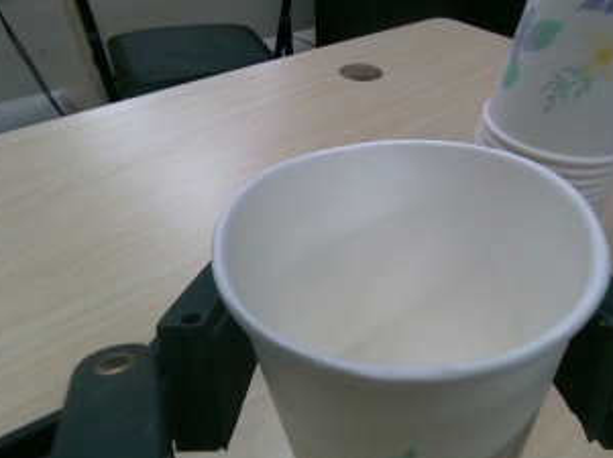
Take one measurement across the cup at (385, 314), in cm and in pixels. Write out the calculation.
True span ≈ 4.8 cm
Edge pixels: (233, 314), (589, 314)
Span in pixels = 589 − 233 = 356 px
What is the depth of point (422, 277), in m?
0.10
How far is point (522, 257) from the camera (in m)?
0.09
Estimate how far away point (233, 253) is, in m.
0.07
